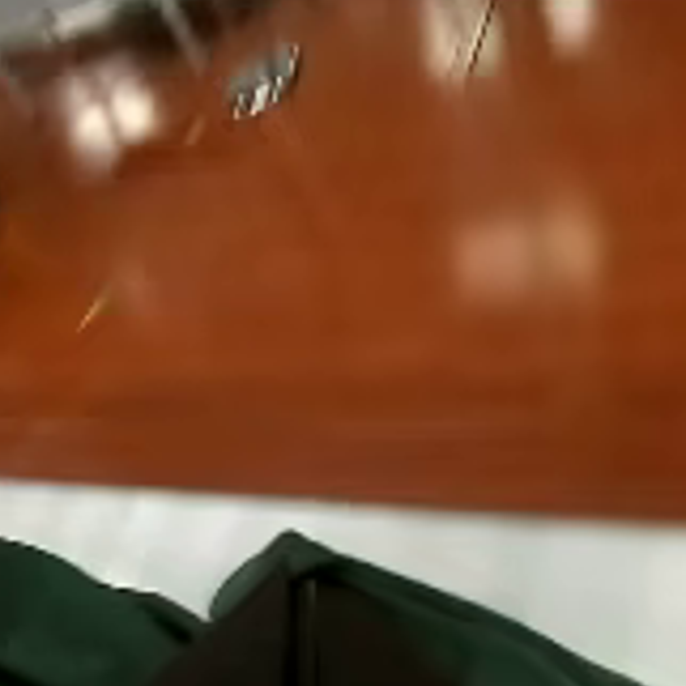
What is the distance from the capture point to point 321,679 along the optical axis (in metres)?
0.154

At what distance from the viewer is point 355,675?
139 millimetres

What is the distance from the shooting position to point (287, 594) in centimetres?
17.8

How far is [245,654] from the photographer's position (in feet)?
0.477

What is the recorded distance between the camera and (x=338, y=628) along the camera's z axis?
0.159 metres
